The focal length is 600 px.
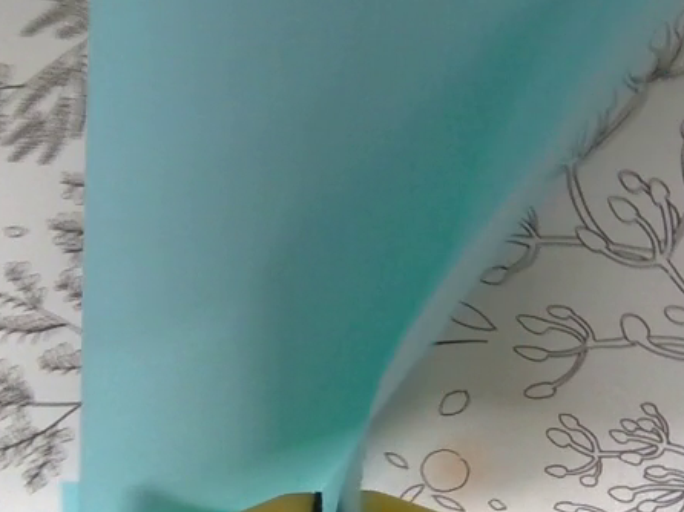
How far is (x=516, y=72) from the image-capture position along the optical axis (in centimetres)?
10.7

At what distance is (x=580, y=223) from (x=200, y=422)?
0.276 ft

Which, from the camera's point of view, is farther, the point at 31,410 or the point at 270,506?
the point at 31,410

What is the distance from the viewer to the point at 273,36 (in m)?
0.11

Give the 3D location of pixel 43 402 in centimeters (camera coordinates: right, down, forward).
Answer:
(-6.6, 3.3, 12.9)

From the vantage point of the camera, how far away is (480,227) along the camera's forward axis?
0.364 feet

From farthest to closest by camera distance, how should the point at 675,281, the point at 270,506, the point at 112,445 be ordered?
the point at 112,445 → the point at 675,281 → the point at 270,506

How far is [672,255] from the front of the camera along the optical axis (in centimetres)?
10.5

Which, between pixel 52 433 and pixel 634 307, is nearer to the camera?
pixel 634 307

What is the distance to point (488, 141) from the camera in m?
0.11

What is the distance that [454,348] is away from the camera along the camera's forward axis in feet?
0.37

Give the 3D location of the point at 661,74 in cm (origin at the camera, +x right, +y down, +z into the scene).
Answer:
(5.4, -3.1, 10.4)

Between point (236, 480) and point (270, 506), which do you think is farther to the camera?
point (236, 480)

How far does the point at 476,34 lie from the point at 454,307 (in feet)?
0.16

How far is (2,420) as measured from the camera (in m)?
0.13

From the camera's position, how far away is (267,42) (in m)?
0.11

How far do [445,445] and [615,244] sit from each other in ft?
0.16

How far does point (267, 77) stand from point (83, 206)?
47 millimetres

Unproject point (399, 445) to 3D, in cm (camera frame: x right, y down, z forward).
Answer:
(1.1, 3.7, 11.6)

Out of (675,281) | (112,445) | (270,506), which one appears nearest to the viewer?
(270,506)

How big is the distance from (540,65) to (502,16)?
0.035 ft

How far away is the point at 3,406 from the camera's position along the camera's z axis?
0.13 m

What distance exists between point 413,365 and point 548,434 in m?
0.03
